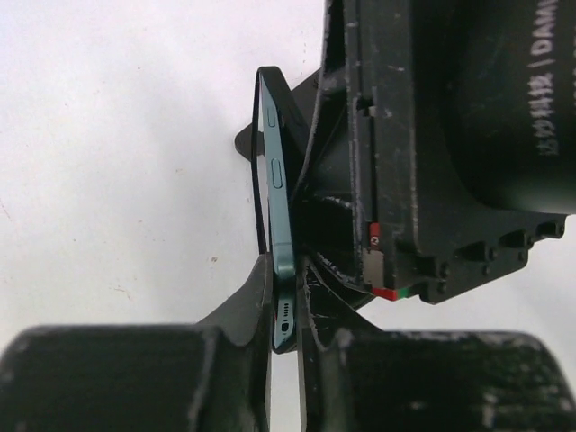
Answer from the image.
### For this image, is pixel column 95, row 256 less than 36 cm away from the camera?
Yes.

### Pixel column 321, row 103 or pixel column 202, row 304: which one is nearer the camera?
Pixel column 321, row 103.

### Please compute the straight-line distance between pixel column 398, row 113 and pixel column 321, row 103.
~4.2 cm.

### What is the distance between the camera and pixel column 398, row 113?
~7.7 cm.

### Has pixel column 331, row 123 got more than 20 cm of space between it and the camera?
No.

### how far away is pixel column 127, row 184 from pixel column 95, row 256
~6.3 cm.

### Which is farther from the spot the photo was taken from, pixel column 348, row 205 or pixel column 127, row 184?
Pixel column 127, row 184.

